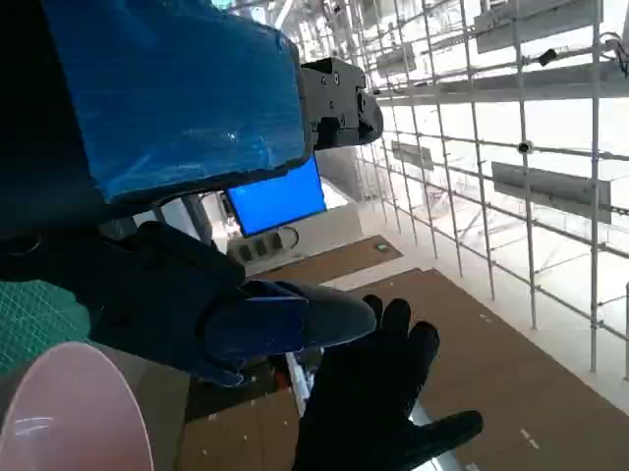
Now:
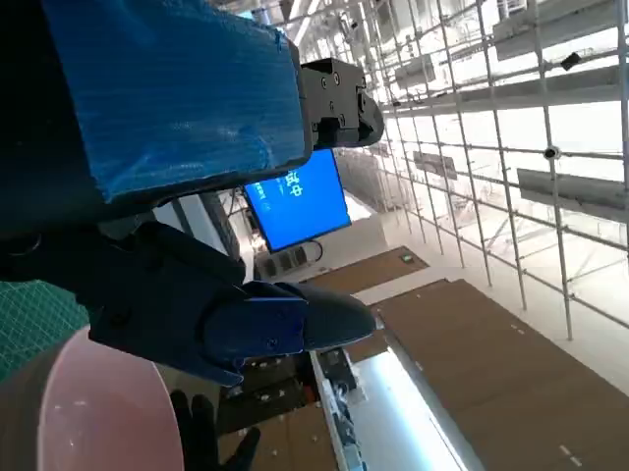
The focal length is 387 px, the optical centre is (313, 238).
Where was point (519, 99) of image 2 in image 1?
[496, 93]
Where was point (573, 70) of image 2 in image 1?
[549, 66]
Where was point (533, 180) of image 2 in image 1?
[506, 173]
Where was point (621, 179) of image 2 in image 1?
[589, 175]
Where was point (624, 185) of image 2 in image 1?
[591, 182]
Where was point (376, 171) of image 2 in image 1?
[355, 159]
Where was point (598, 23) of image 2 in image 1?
[574, 20]
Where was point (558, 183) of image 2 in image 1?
[530, 177]
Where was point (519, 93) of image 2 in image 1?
[496, 87]
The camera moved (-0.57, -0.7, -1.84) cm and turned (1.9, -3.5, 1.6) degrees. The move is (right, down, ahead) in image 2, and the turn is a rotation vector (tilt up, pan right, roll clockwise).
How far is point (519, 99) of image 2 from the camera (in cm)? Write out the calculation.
In image 1: (496, 93)
Lens distortion: small
Without the rotation = (496, 93) rotated by (-1.9, 3.5, -1.6) degrees = (519, 98)
Shift in y = 98 - 99 = -1 px, too small to triangulate
Depth ≈ 306.2 cm
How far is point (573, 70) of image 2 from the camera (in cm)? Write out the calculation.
In image 1: (549, 66)
Lens distortion: small
Without the rotation = (549, 66) rotated by (-1.9, 3.5, -1.6) degrees = (574, 68)
Shift in y = 68 - 70 = -2 px, too small to triangulate
Depth ≈ 252.0 cm
